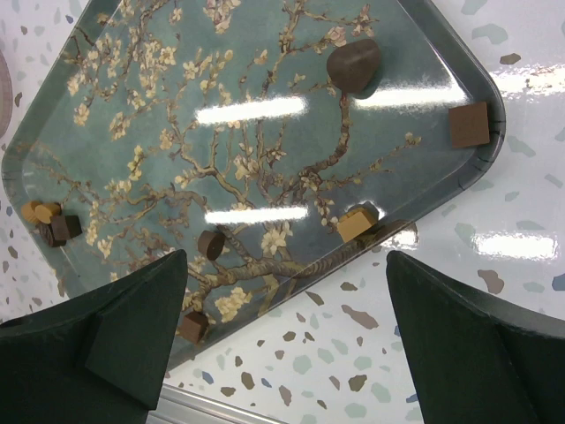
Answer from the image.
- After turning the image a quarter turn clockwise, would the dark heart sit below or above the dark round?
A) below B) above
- A) below
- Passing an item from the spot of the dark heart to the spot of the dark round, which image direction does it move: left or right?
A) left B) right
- A) left
